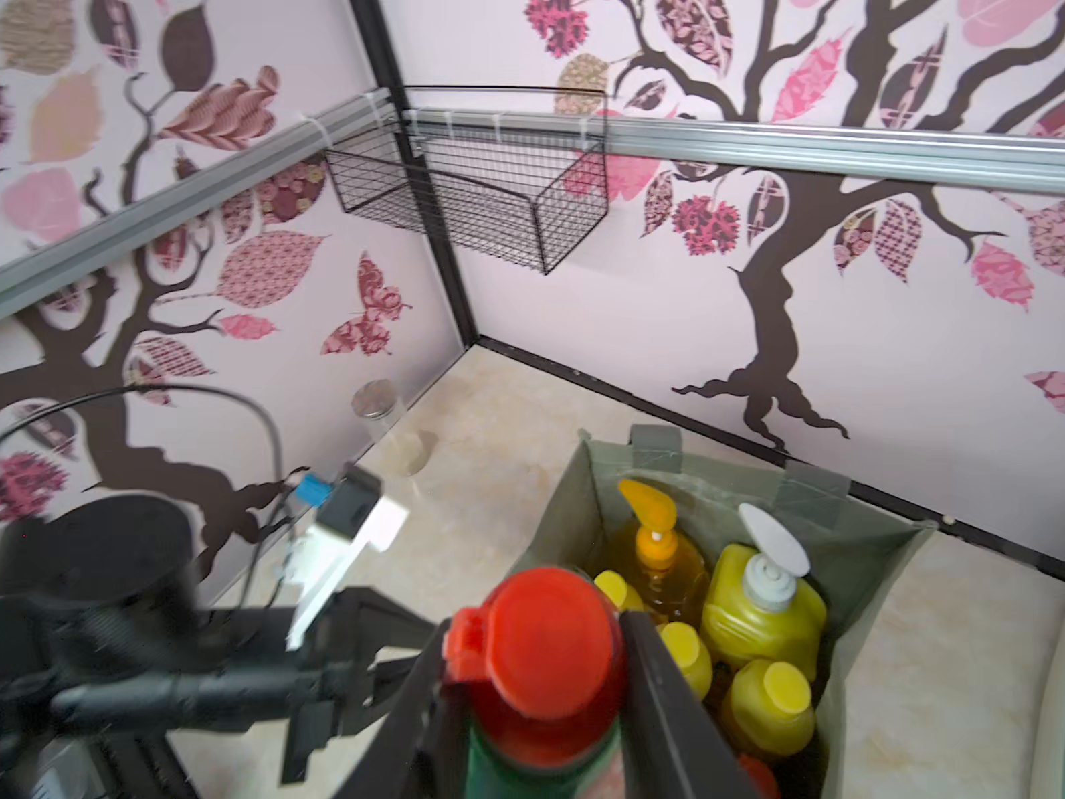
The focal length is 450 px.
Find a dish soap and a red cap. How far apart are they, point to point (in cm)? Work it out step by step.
Dish soap: pixel (764, 611), depth ~ 34.5 cm
Red cap: pixel (537, 650), depth ~ 7.3 cm
Offset in the image plane ~ 20.9 cm
Depth offset = 34.5 - 7.3 = 27.2 cm
Total distance = sqrt(offset in the image plane**2 + depth offset**2) = sqrt(20.9**2 + 27.2**2) = 34.3 cm
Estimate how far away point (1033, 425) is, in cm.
49.4
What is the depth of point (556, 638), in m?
0.074
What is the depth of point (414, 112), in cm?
67.7
